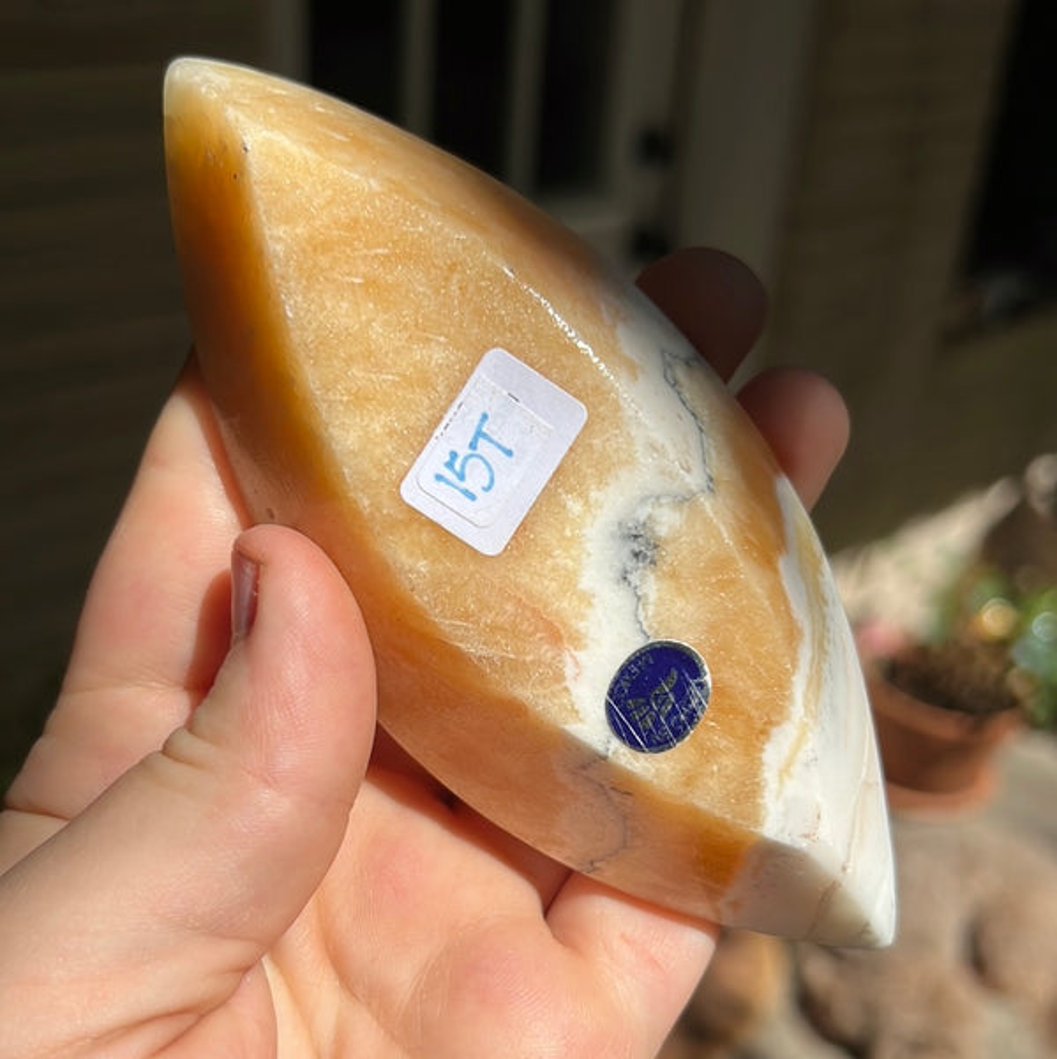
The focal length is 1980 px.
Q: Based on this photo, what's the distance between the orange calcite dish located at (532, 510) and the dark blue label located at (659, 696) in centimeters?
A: Straight line: 3.1 centimeters.
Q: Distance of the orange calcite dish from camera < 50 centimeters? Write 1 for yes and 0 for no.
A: 1
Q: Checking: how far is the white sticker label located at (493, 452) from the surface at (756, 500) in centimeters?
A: Straight line: 4.2 centimeters.
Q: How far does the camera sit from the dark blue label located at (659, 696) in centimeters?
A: Its depth is about 27.6 centimeters.
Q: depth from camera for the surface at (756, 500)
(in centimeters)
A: It's 29.1 centimeters away.
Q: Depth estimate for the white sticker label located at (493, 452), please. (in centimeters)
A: Approximately 27.5 centimeters.
